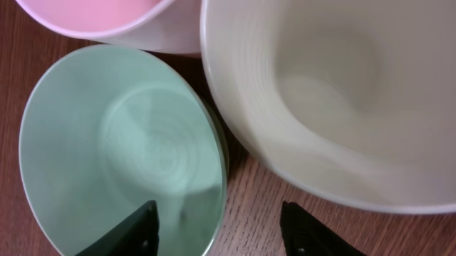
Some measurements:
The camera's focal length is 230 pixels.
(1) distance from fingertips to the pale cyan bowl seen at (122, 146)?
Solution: 10.4 cm
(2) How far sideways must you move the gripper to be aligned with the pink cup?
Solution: left: 1.9 cm
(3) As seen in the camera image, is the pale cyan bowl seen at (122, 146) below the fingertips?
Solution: no
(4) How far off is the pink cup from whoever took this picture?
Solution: 5.8 cm
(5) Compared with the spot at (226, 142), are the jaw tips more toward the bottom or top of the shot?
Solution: bottom
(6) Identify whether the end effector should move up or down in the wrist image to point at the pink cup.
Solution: up
